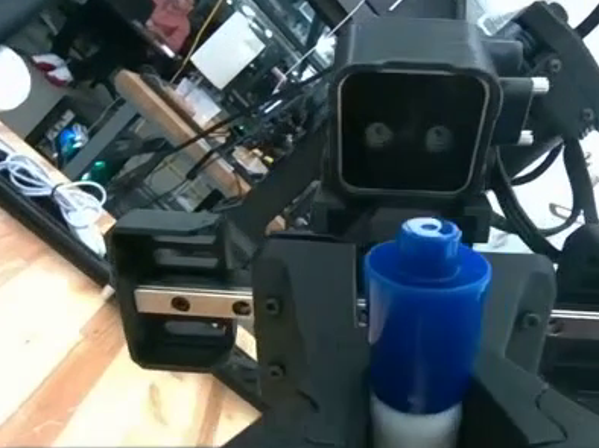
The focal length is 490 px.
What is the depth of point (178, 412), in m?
0.50
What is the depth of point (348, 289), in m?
0.14
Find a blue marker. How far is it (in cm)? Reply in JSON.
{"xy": [427, 275], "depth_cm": 7.3}
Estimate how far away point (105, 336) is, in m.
0.50
